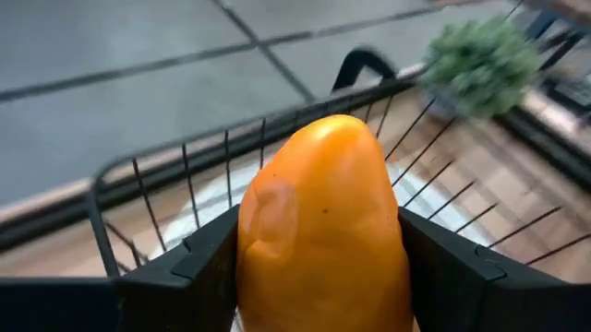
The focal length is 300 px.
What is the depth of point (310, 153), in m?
0.079
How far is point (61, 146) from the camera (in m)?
1.302
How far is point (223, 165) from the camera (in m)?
0.332
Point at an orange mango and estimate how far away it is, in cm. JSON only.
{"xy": [323, 278], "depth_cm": 7.7}
